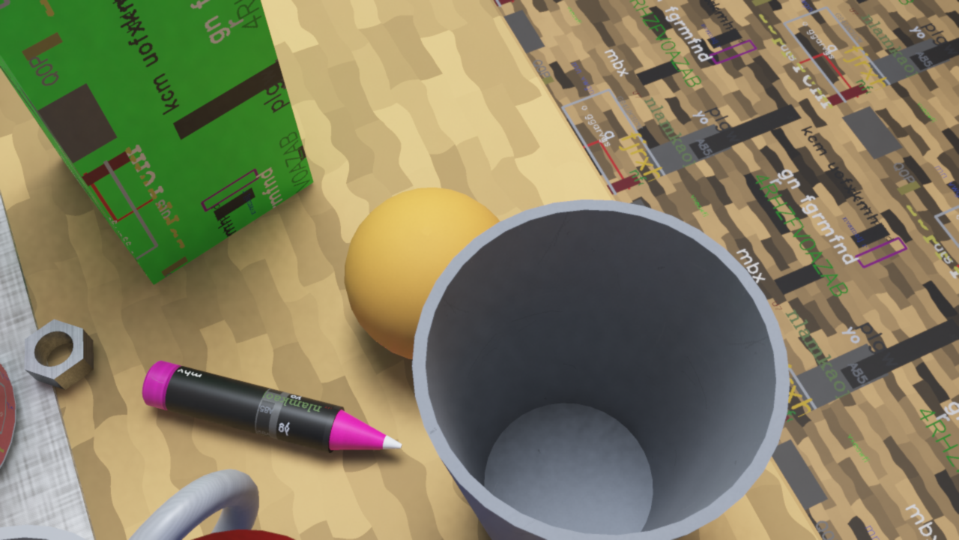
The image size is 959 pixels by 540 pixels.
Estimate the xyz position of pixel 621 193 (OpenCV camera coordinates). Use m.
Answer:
(0.182, -0.098, 1.265)

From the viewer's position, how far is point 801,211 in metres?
1.25

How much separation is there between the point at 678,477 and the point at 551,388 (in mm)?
52

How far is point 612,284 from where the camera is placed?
0.27 meters

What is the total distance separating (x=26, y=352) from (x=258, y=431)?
0.08m

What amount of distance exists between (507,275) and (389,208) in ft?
0.22

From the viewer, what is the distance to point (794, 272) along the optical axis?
1209mm

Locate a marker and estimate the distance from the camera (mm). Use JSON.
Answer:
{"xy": [258, 409], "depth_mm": 316}

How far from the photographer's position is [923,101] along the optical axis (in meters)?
1.33

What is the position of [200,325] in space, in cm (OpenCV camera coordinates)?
(-9.8, 1.9, 34.7)

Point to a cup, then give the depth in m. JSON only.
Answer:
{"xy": [599, 375], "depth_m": 0.309}

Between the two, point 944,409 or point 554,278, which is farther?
point 944,409

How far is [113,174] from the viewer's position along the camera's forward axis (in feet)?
0.98

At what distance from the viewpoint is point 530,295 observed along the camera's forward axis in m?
0.27

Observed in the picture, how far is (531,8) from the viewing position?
141.2 cm

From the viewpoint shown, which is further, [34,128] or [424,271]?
[34,128]

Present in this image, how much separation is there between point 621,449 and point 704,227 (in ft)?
3.14

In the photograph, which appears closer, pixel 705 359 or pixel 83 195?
pixel 705 359

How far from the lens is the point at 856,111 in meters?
1.32
